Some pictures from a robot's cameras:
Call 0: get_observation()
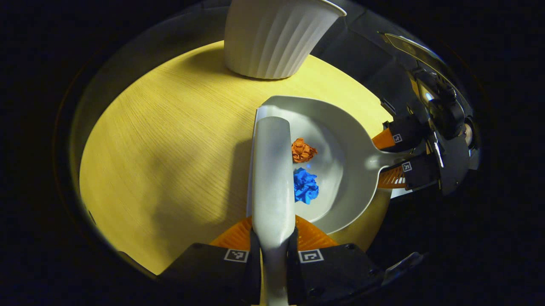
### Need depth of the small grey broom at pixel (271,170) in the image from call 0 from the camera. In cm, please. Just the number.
11.9

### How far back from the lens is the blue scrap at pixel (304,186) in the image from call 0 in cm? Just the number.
16.1

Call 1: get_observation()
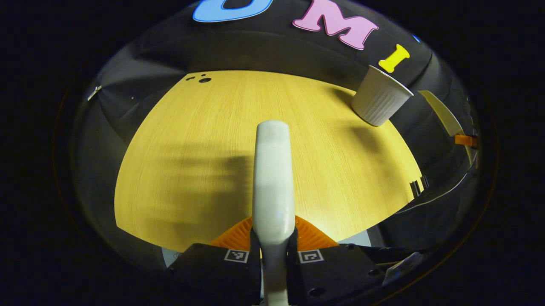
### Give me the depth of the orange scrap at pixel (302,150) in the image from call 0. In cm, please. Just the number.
17.8

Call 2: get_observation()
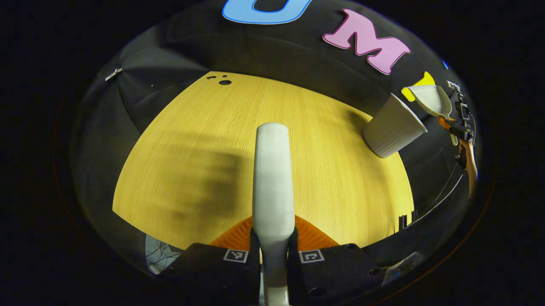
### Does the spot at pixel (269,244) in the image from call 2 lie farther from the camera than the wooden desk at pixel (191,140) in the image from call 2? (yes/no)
no

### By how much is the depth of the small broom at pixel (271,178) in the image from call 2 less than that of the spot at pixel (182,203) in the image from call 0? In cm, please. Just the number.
2.2

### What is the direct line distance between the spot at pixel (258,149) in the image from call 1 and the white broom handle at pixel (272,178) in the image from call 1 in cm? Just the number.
3.4

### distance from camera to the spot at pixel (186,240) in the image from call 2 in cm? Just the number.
16.7

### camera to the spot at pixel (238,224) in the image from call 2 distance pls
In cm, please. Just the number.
11.1

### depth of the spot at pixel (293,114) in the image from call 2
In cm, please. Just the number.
43.9

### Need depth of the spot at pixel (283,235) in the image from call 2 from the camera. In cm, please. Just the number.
9.1

